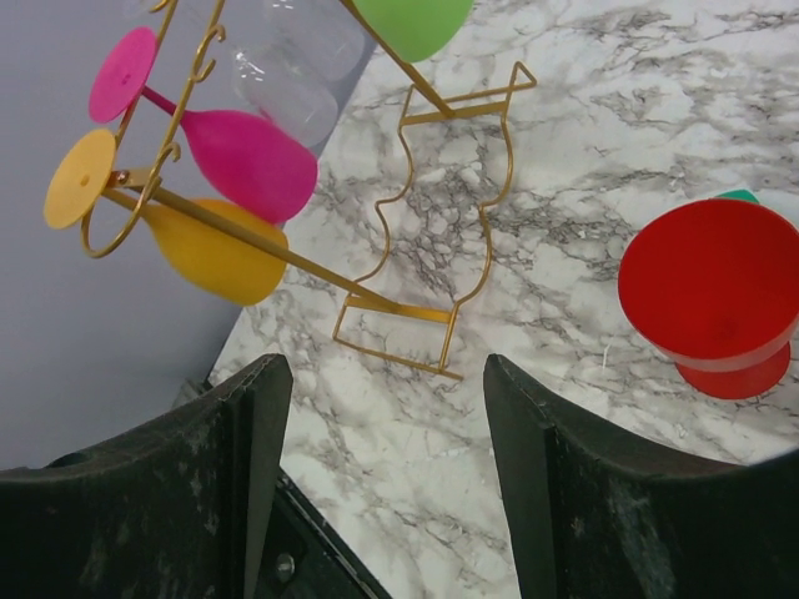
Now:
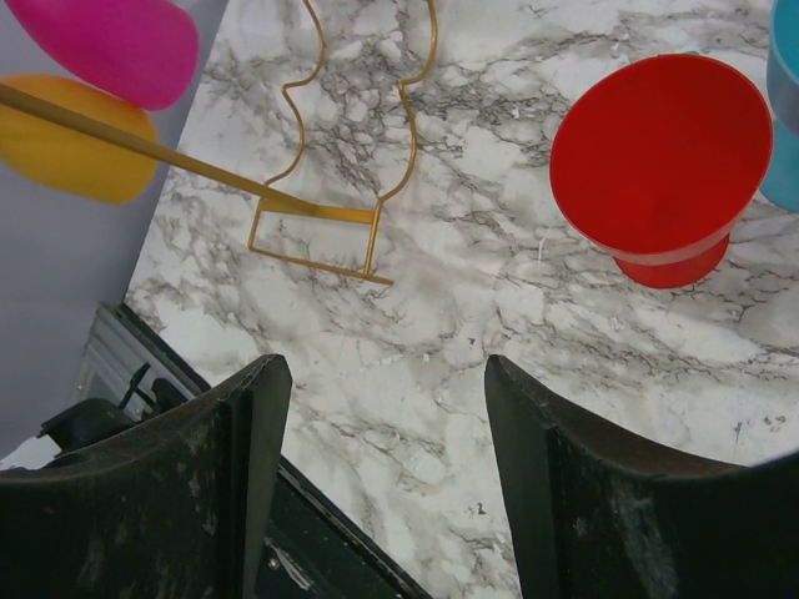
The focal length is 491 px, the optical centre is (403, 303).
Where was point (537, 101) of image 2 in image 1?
[602, 225]
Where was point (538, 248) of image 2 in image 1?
[603, 355]
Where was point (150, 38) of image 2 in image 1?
[285, 165]
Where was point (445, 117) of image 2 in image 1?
[517, 234]
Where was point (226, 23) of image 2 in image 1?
[328, 149]
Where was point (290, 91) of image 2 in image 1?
[381, 207]
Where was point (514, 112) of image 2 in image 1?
[581, 233]
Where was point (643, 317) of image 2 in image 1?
[708, 426]
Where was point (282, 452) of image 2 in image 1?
[343, 537]
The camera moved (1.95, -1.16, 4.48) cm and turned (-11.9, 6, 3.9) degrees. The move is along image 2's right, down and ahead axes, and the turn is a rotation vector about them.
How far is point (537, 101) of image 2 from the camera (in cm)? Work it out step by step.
In image 1: (602, 225)
Lens distortion: small
With the camera's turn undone = (602, 225) rotated by (11.9, -6, -3.9) degrees = (545, 108)
Shift in x = 545 - 537 = 8 px, too small to triangulate
Depth ~ 40.3 cm
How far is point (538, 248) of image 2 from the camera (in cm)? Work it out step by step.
In image 1: (603, 355)
Lens distortion: small
With the camera's turn undone = (603, 355) rotated by (11.9, -6, -3.9) degrees = (545, 241)
Shift in x = 545 - 538 = 7 px, too small to triangulate
Depth ~ 39.3 cm
